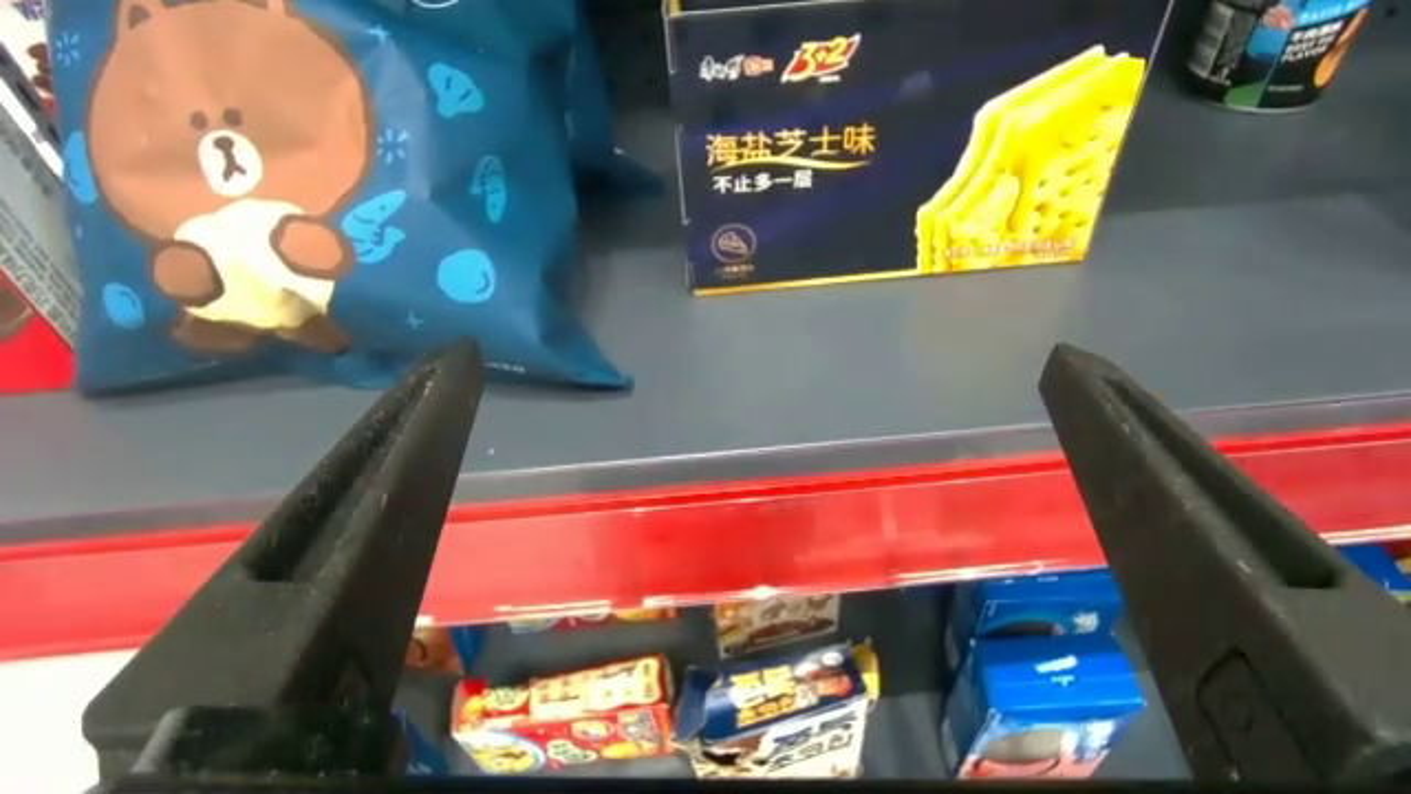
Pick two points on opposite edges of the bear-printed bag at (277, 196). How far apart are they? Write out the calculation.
Real span: about 16.3 cm
Edge pixels: (66, 198), (575, 194)
Span in the image = sqrt((575 - 66)^2 + (198 - 194)^2) = 509 px
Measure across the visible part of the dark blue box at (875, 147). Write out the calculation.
Real span: about 16.5 cm
Edge pixels: (675, 147), (1121, 147)
Span in the image = 1121 - 675 = 446 px
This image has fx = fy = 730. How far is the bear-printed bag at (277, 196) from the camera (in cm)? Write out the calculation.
Depth = focal length * real span / span in the image = 730 * 16.3 / 509 = 23.4 cm
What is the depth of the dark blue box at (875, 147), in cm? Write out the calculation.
Depth = focal length * real span / span in the image = 730 * 16.5 / 446 = 27.0 cm
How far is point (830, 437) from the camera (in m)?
0.24
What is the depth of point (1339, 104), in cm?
39.4
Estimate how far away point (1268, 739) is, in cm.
7.4
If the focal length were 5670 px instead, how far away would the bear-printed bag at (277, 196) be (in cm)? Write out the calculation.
Depth = focal length * real span / span in the image = 5670 * 16.3 / 509 = 181.6 cm
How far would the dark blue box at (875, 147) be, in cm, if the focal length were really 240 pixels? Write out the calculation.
Depth = focal length * real span / span in the image = 240 * 16.5 / 446 = 8.9 cm
